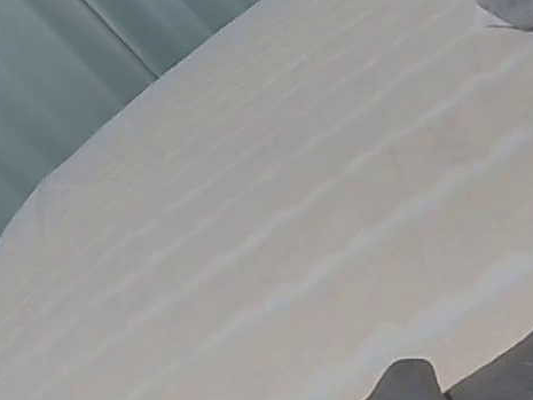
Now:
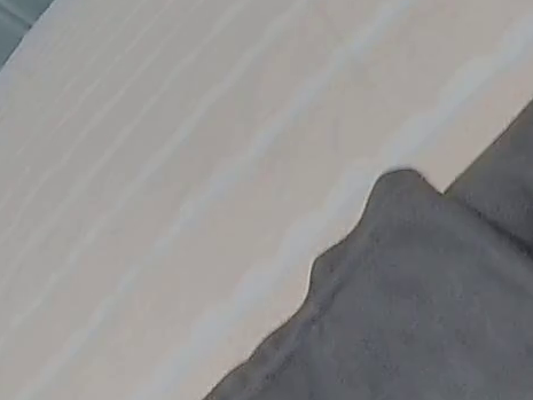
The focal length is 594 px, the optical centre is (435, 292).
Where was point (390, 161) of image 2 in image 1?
[413, 338]
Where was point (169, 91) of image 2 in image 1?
[251, 195]
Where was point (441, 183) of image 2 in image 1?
[445, 383]
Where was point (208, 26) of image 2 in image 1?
[299, 142]
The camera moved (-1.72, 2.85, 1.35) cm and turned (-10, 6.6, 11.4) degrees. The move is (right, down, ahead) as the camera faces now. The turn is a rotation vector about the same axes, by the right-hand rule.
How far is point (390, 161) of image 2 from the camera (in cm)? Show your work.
Match in image 1: (413, 338)
Lens distortion: small
Without the rotation = (413, 338) rotated by (10, -6.6, -11.4) degrees = (343, 245)
Parallax in y = 245 − 161 = 84 px
Pixels from centre = 245 − 292 = -47 px
Depth = (focal length × move down − pixels from centre × move ahead) / parallax = (594 × 2.85 − (-47) × 1.35) / 84 = (1692.9 − (-63.45)) / 84 = 1756.35 / 84 = 20.9 cm
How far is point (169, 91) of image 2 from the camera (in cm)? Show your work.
Match in image 1: (251, 195)
Lens distortion: too large to triangulate
Depth ≈ 37.1 cm
